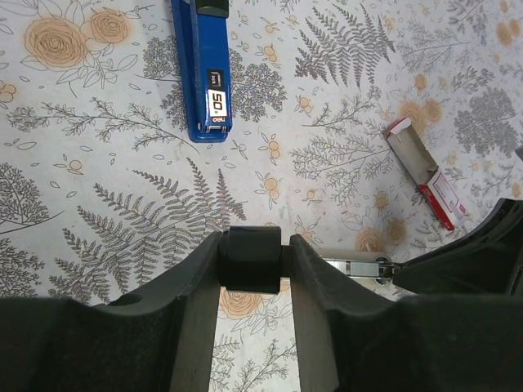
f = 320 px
fingertips to the blue stapler along approach axis: 139mm
fingertip approach offset of the staples: 183mm
the blue stapler L/R of the fingertips: left
lateral gap from the fingertips to the staples: 195mm to the right
